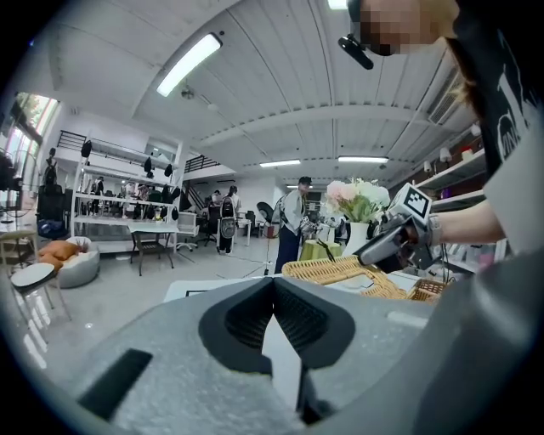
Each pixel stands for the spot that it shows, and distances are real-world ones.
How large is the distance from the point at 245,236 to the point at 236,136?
3.758m

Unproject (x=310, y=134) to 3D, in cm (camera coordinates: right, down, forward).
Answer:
(88.6, -186.2, 262.8)

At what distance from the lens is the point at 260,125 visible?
2275 millimetres

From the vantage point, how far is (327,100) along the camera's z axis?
62.71 inches

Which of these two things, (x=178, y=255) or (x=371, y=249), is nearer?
(x=371, y=249)

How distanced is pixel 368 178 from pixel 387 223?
18.604ft

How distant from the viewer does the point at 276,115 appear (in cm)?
210.4

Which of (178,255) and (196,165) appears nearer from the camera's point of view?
(178,255)

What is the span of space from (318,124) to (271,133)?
1.103 meters

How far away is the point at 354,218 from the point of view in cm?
35.5

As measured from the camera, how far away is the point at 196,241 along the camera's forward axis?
3.251 m

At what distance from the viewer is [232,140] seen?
3108 millimetres

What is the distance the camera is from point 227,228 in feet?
9.356

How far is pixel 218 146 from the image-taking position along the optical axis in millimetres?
3420

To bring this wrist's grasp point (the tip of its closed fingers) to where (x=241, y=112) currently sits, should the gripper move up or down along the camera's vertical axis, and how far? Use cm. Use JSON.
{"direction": "up", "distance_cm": 206.1}

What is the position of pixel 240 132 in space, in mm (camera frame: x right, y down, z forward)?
(-719, -1831, 2537)

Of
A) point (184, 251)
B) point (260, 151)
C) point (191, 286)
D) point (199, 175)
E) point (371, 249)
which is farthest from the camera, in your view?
point (199, 175)

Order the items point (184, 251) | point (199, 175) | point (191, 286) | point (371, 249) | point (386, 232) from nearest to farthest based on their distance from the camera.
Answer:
point (371, 249) → point (386, 232) → point (191, 286) → point (184, 251) → point (199, 175)

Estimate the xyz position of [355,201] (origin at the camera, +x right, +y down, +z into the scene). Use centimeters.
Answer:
(24.1, -3.8, 33.2)

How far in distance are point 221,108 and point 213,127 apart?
69.9 centimetres

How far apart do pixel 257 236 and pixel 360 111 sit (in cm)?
498.8

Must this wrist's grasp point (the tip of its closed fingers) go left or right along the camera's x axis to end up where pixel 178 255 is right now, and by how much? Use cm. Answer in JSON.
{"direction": "left", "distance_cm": 197.9}

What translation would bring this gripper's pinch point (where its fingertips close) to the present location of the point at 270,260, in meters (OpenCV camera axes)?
(-0.046, 0.988, 2.713)

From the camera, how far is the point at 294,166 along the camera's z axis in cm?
436.4

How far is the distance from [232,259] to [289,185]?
3.539m

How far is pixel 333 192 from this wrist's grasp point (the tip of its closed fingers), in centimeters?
33.5

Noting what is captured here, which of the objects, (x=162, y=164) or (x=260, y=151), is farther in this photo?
(x=260, y=151)
